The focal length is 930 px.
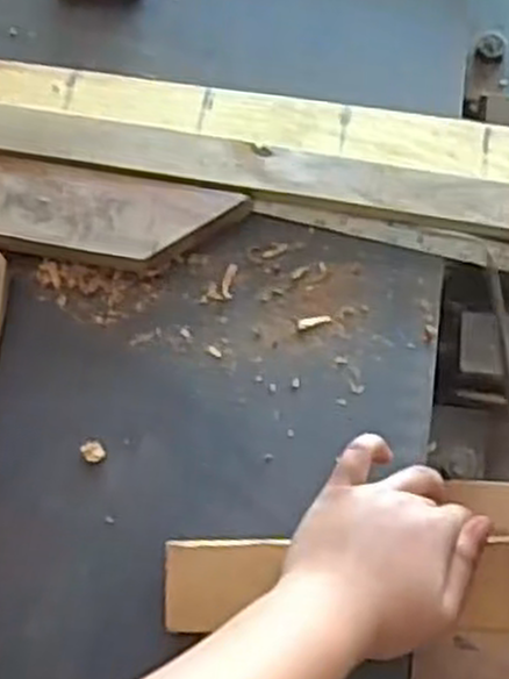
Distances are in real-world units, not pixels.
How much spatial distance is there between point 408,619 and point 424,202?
0.271 meters

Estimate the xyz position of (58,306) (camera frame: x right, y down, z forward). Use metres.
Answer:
(-0.129, -0.022, 0.626)

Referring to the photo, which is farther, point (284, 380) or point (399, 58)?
point (399, 58)

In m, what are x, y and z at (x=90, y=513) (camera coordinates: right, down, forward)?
(-0.100, 0.106, 0.583)

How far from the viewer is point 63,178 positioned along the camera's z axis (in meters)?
0.635

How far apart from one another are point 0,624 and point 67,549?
5.6cm

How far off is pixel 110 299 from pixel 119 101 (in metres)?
0.147

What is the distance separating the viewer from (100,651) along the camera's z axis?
0.560 meters

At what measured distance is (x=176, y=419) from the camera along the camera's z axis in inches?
23.60

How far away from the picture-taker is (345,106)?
2.181ft

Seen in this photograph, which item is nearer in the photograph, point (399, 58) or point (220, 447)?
point (220, 447)

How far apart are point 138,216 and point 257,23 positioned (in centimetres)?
18.5

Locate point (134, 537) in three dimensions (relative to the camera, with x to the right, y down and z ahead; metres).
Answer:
(-0.073, 0.121, 0.580)

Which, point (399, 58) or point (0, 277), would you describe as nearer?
point (0, 277)

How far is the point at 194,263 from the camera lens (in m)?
0.637

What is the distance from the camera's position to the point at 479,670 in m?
0.569

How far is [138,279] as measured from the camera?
63.0 centimetres

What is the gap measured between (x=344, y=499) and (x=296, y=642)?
0.367 ft

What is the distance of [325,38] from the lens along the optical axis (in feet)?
2.239

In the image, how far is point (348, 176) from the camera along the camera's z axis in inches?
24.74

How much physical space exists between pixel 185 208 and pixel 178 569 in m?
0.234
